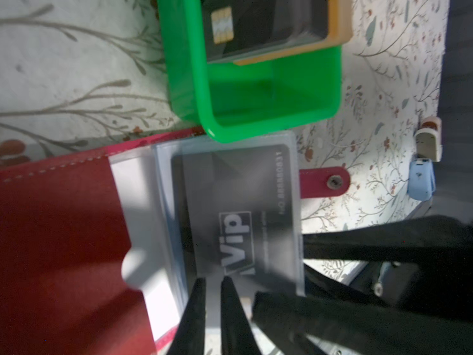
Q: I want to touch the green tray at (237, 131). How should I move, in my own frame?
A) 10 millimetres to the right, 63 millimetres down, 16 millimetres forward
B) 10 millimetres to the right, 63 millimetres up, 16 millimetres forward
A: B
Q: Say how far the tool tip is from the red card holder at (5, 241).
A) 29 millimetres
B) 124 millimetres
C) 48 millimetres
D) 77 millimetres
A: D
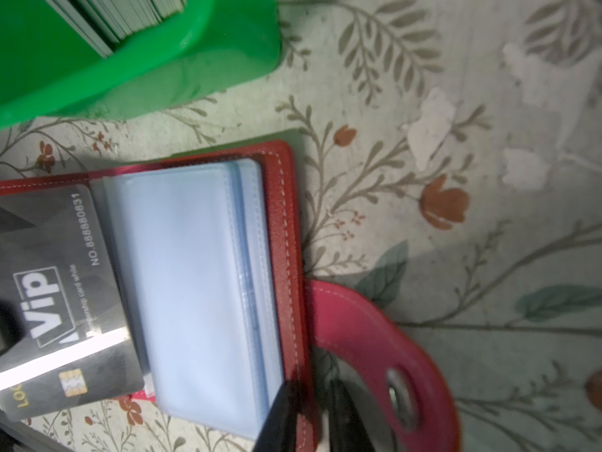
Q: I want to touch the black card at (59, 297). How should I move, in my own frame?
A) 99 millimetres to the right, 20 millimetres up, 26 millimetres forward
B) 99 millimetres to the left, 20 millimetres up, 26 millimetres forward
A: B
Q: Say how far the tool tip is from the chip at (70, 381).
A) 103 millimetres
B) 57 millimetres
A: A
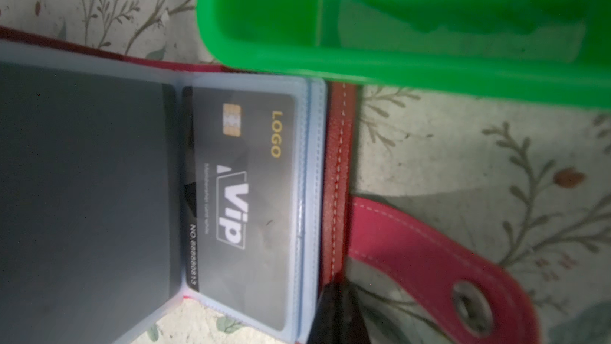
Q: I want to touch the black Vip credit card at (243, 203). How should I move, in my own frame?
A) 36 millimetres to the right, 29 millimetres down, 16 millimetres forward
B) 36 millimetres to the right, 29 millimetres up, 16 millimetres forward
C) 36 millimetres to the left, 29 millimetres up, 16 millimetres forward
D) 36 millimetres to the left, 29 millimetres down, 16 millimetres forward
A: C
